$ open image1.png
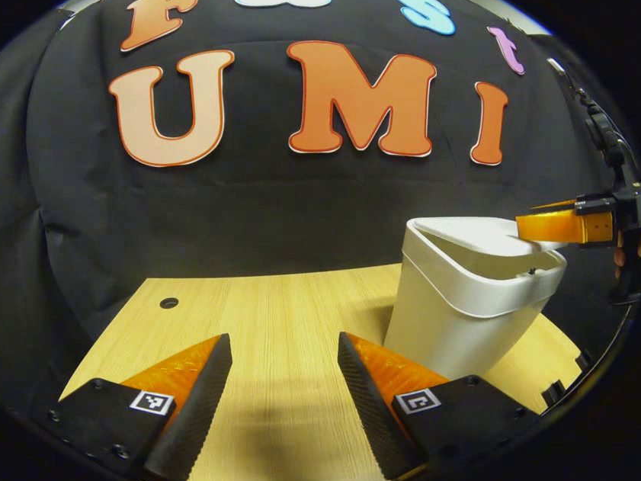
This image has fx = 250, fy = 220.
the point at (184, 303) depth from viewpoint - 56 centimetres
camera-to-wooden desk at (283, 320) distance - 56 centimetres
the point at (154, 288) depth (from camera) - 58 centimetres
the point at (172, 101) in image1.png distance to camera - 35 centimetres
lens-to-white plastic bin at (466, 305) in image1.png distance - 21 centimetres
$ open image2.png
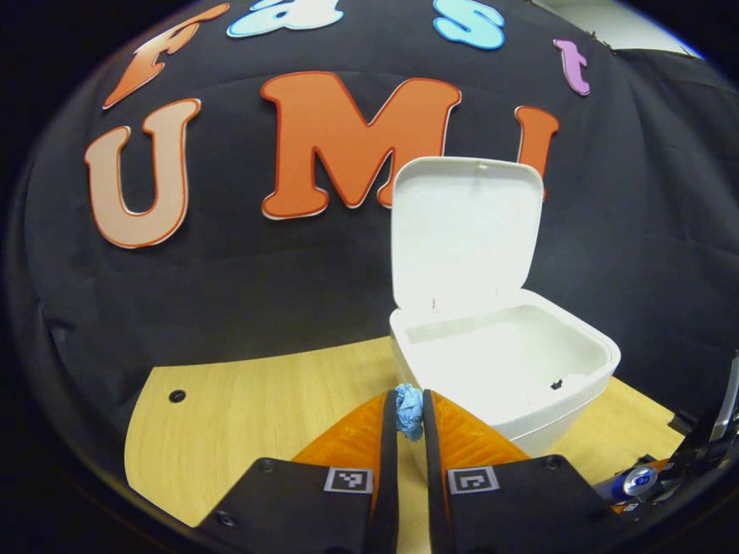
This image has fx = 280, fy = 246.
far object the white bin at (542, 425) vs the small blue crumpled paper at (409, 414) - The white bin
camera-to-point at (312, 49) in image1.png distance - 37 centimetres
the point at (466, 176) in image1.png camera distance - 60 centimetres
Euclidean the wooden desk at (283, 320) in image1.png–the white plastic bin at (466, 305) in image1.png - 45 centimetres
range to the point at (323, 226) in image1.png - 62 centimetres
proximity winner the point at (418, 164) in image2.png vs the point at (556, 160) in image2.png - The point at (418, 164) in image2.png
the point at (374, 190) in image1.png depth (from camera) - 58 centimetres
